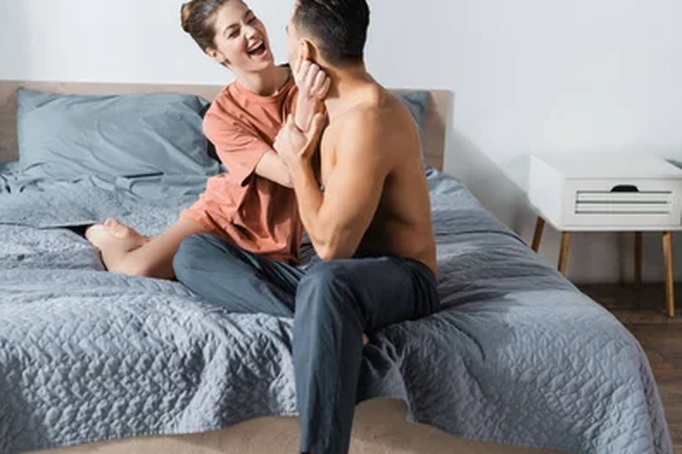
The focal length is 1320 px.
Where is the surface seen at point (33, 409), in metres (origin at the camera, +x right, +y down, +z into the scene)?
(-0.60, 0.36, 2.56)

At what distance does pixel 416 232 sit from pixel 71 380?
0.79 meters

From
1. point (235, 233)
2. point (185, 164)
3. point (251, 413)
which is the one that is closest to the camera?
point (251, 413)

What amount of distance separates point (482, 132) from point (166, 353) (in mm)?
2190

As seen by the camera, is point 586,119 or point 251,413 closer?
point 251,413

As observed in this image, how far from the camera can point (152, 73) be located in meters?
4.35

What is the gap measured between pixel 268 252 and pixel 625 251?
1.97 metres

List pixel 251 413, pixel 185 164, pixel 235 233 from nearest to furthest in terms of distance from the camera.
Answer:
pixel 251 413
pixel 235 233
pixel 185 164

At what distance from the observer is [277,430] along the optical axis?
2681mm

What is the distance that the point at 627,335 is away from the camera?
278 centimetres

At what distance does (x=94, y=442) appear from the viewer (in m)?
2.62

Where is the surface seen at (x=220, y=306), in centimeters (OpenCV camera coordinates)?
(-26, 17, 283)

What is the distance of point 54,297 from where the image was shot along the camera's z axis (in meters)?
2.79

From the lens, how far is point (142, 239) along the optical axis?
130 inches

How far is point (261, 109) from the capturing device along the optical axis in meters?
3.22

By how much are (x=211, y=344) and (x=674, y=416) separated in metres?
1.43

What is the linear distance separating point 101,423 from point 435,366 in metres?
0.68

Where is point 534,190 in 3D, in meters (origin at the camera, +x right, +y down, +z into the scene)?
(0.66, -0.12, 4.52)

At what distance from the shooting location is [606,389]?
272 centimetres

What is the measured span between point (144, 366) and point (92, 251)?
0.74 m

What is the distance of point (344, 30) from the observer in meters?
2.64

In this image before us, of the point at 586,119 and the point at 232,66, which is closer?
the point at 232,66
